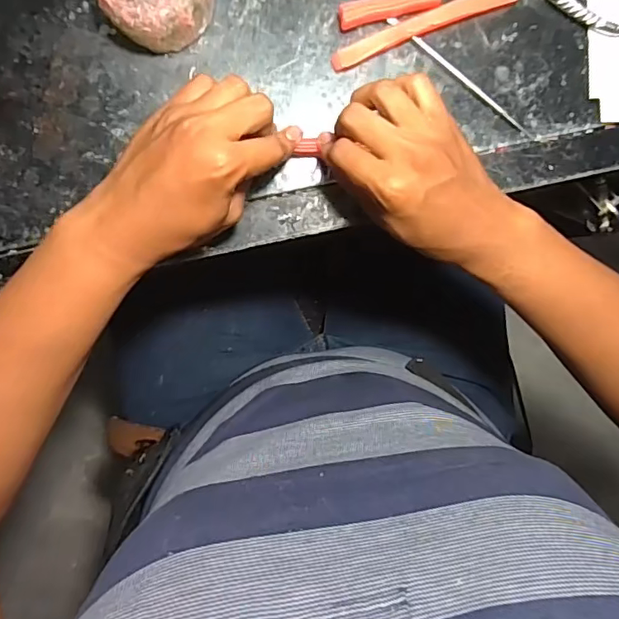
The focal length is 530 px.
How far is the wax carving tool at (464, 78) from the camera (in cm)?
41.5
